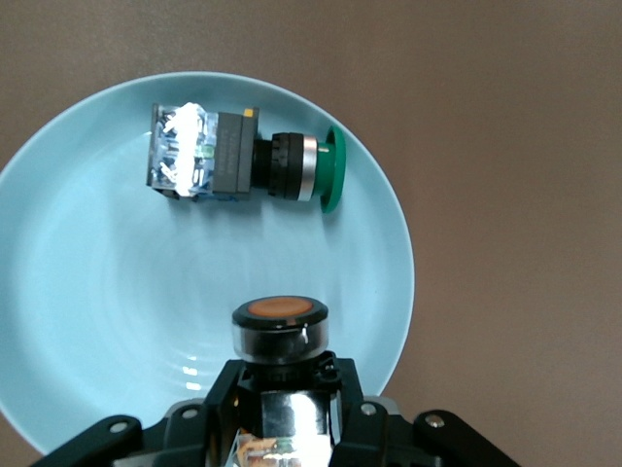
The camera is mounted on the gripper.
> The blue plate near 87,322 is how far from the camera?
16.5 cm
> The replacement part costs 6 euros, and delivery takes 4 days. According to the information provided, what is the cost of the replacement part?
6 euros
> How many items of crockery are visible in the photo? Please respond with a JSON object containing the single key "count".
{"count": 1}
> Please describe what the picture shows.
A black gripper holds an orange-capped component above a light blue plate, on which a green-ended push-button switch with a transparent rear section is lying.
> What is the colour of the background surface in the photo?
Brown
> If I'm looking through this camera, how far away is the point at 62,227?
16.1 cm
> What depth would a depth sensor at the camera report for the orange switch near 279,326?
13.2 cm
